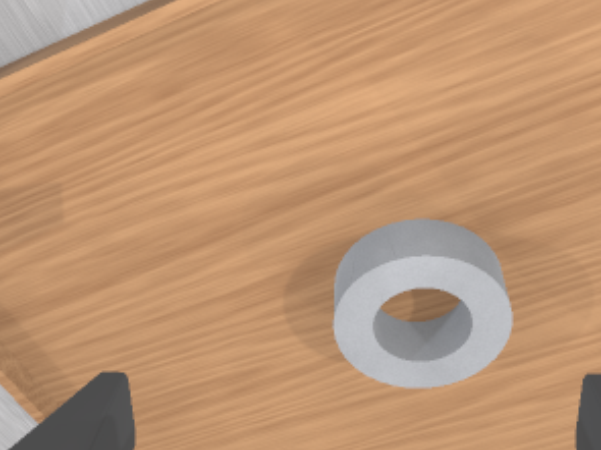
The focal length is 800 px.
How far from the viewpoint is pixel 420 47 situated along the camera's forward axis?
8.73 inches

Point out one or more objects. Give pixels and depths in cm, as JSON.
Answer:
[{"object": "tray", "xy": [549, 98], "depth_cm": 22.9}]

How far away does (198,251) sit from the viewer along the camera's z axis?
0.881 feet

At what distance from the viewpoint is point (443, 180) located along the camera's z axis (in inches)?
9.74

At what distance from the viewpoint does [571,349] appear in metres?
0.287

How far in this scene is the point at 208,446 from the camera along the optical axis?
0.327 meters
